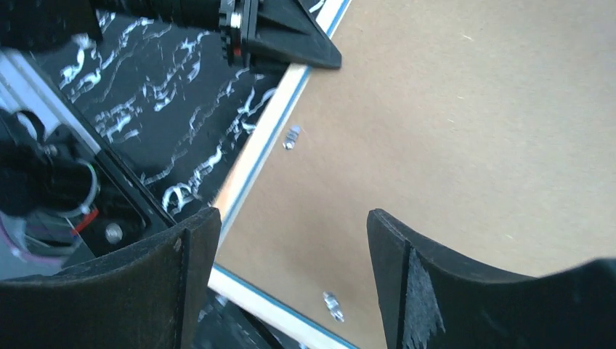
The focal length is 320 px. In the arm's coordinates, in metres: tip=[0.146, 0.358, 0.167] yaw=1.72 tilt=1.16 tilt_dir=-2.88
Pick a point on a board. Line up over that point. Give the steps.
Board: pixel (450, 131)
Going straight down, the gripper lands at: (333, 234)
Offset right in the picture ≈ 0.100 m
Offset up in the picture ≈ 0.080 m
Picture right, in the arm's axes = (cos(yaw), sin(yaw)) = (cos(1.72), sin(1.72)) = (-0.149, 0.989)
Picture up, in the arm's axes = (-sin(yaw), cos(yaw)) = (-0.989, -0.149)
Move = offset right × picture right + offset up × picture up = 0.100 × (-0.149, 0.989) + 0.080 × (-0.989, -0.149) = (-0.094, 0.087) m
Target = tip + move = (0.146, 0.358) + (-0.094, 0.087) = (0.052, 0.445) m
Length of the move = √((-0.094)² + 0.087²) = 0.128 m
Lined up already (within 0.02 m)? 0.128 ≥ 0.02, so no
